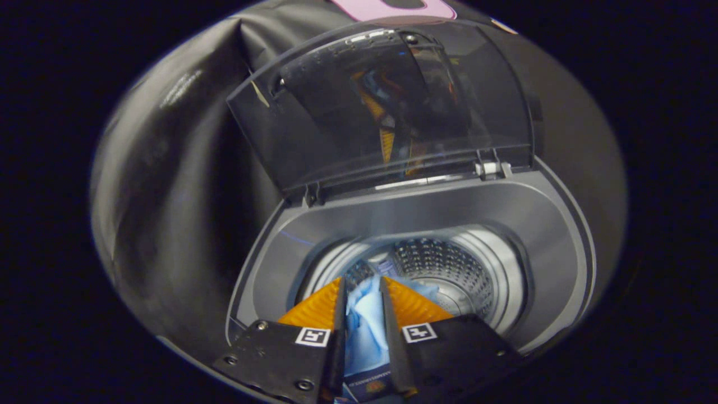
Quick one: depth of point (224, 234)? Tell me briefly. 10.9 in or so.
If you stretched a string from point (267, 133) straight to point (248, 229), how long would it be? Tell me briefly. About 8.9 in, straight-line.
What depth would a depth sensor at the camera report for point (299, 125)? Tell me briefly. About 11.3 in from the camera.
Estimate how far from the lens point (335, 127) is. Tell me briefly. Approximately 11.2 in.
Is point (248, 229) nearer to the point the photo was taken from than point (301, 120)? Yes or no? no
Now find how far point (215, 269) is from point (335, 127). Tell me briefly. Straight line: 14.7 in.
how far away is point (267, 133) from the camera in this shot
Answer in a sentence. I'd say 11.6 in.
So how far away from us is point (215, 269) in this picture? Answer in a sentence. It's about 9.5 in away.
